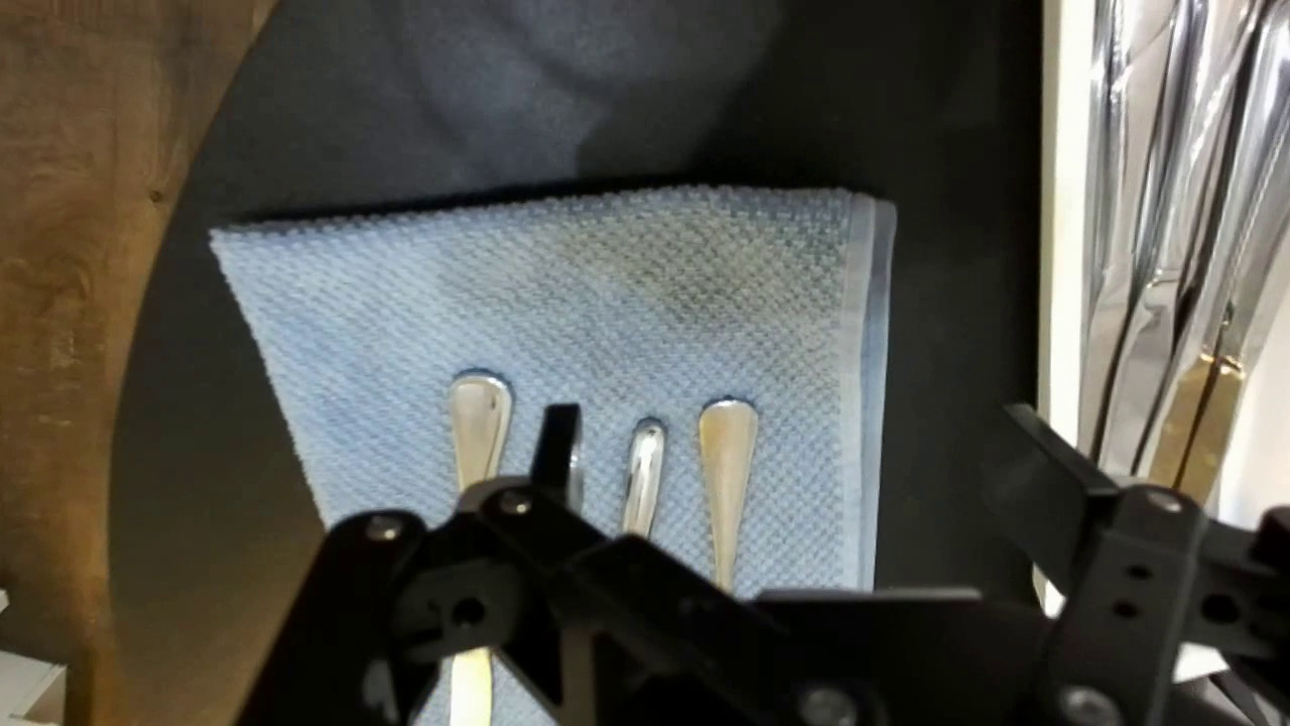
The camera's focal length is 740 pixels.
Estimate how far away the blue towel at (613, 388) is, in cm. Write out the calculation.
Actual size: about 21.5 cm
Endpoints: (272, 382), (882, 394)
Apparent size = sqrt((882 - 272)^2 + (394 - 382)^2) = 610 px
Distance from the camera = focal length * actual size / apparent size = 740 * 21.5 / 610 = 26.1 cm
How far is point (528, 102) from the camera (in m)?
0.230
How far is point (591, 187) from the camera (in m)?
0.239
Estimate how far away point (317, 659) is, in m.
0.083
